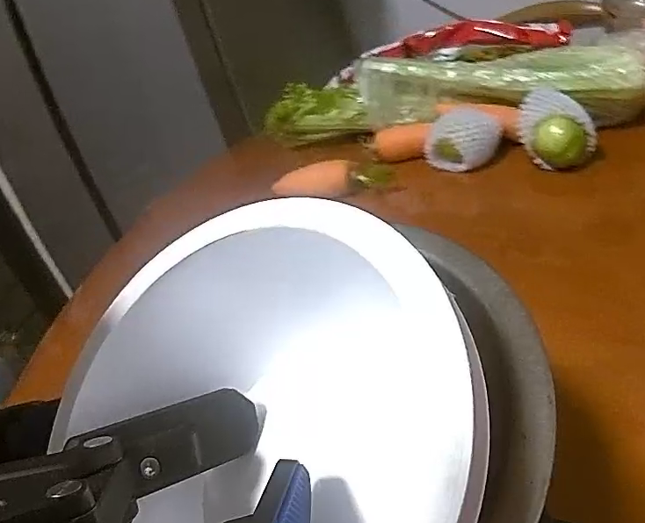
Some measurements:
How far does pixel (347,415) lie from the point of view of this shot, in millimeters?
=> 127 millimeters
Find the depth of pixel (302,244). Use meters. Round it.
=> 0.12 meters
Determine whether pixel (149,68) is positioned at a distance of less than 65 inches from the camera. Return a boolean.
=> true
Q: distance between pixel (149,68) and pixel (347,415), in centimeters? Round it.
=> 103 centimeters
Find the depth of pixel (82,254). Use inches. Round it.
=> 60 inches
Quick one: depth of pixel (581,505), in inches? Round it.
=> 7 inches
